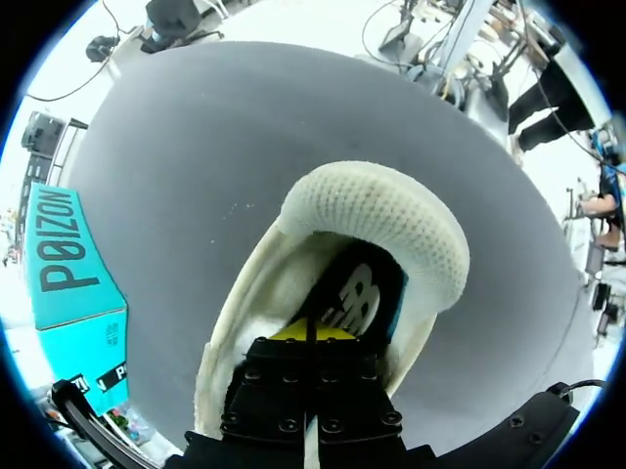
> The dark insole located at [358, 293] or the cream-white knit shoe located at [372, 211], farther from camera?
The dark insole
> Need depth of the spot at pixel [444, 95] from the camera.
60.7 cm
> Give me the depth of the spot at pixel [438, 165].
14.1 cm
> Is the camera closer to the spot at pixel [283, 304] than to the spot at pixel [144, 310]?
Yep
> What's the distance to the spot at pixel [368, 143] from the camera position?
14.8 cm
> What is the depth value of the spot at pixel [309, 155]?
15.3 cm
